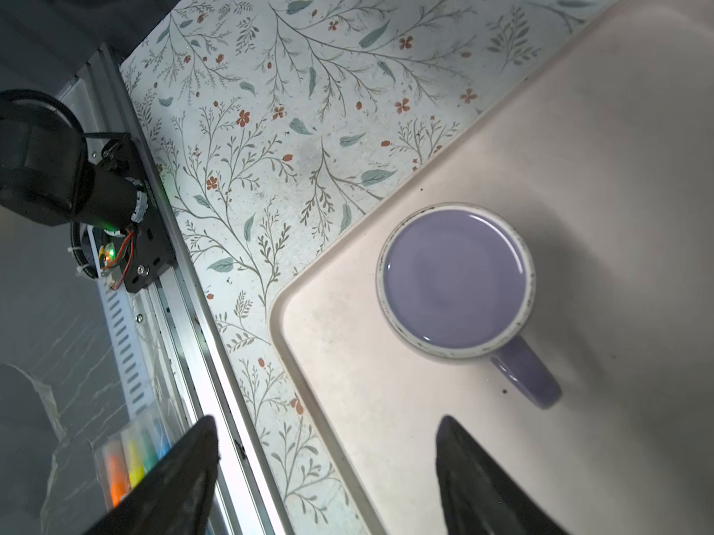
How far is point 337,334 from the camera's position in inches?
9.84

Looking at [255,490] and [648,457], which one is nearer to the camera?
[648,457]

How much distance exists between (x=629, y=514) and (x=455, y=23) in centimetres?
35.0

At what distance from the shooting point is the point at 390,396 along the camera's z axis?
0.756 feet

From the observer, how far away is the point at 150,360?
298mm

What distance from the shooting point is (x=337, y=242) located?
25.6cm

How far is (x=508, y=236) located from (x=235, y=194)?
26.6cm

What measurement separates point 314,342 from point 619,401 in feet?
0.661

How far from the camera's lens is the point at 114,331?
319mm

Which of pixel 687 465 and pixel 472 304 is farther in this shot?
pixel 687 465

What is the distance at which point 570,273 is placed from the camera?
0.214 metres

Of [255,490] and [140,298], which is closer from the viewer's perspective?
[255,490]

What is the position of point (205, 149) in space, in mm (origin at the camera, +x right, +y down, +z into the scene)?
(-177, -128, 332)

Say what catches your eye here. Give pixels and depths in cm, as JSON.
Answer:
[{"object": "purple mug", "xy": [455, 277], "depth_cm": 14.3}]

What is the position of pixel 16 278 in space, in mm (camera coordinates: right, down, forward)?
(-493, 16, 388)

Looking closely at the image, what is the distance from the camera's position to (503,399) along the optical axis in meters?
0.211

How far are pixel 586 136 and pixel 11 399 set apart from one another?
661 mm

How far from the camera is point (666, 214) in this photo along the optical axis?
20.7cm
